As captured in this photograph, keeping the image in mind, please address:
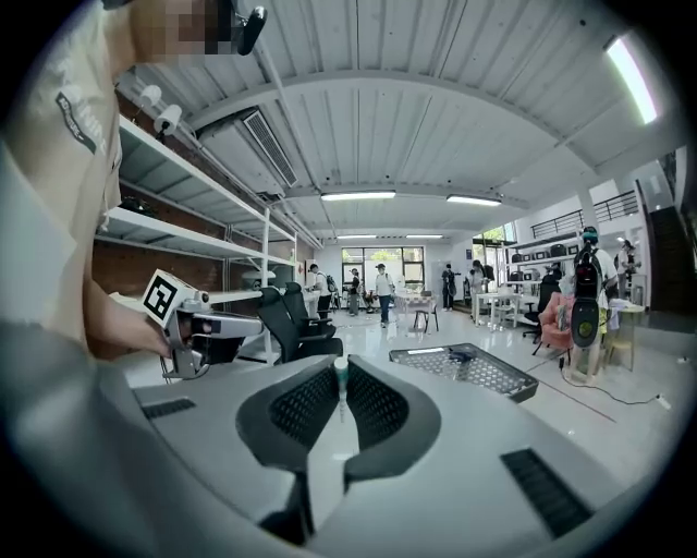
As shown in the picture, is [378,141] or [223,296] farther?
[378,141]

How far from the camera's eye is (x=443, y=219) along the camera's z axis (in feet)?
13.944

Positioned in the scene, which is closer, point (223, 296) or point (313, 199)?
point (223, 296)

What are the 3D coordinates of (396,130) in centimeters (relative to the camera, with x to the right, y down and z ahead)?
(59.5, -177.7, 156.0)

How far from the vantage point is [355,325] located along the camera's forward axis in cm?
418.5

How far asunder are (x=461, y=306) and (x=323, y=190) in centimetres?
557.4

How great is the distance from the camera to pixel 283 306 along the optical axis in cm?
189.8

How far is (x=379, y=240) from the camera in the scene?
5238 millimetres

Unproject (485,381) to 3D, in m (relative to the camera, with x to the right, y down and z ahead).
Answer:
(0.659, 0.504, 0.573)

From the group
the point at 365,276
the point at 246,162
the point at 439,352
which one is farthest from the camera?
the point at 365,276

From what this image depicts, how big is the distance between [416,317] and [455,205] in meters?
2.858

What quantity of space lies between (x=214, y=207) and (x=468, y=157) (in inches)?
131.40

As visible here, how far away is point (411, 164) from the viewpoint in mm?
2176

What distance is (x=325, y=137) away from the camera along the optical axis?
1712 mm

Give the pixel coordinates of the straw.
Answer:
[341,374]

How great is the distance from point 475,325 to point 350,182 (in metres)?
4.316

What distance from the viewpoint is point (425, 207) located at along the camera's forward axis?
3.628 m

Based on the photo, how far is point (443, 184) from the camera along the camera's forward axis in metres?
2.618
